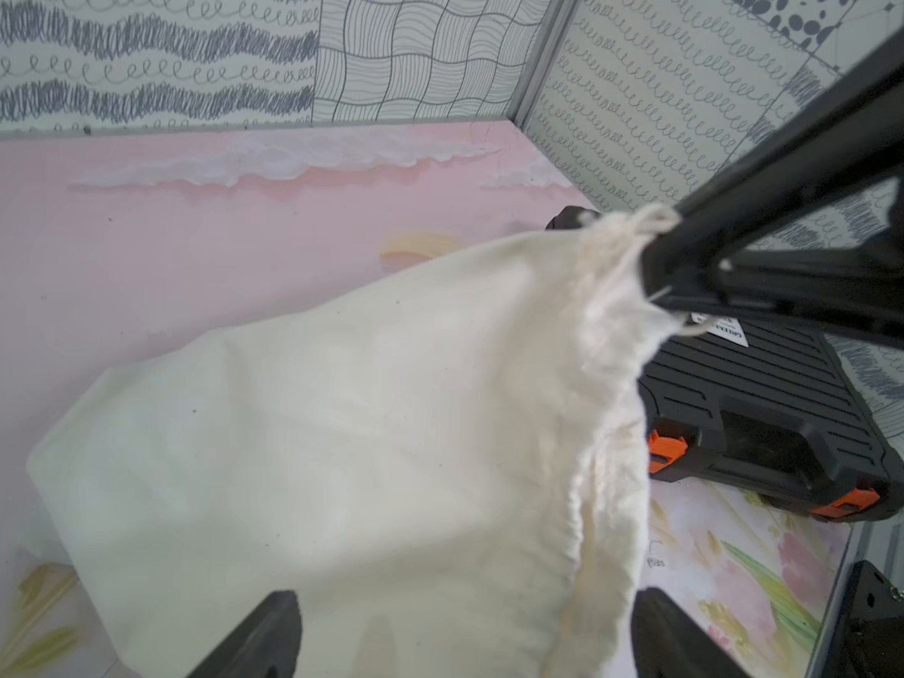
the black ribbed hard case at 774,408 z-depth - 40 cm
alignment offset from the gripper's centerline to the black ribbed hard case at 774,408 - Right 29 cm, down 12 cm
